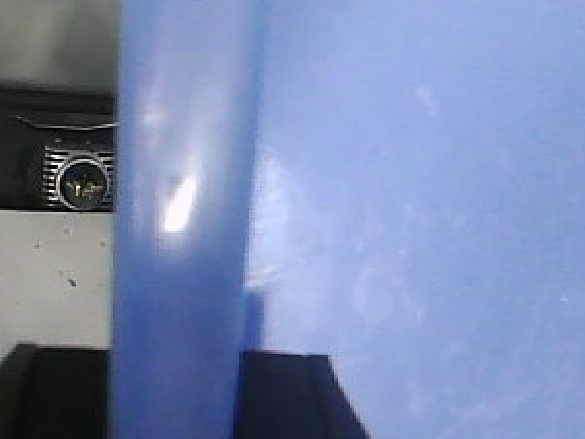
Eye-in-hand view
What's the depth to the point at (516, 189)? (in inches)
7.9 in.
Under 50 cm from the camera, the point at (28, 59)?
No.
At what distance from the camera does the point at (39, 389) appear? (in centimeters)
10.2 cm.
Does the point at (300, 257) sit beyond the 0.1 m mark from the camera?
Yes.
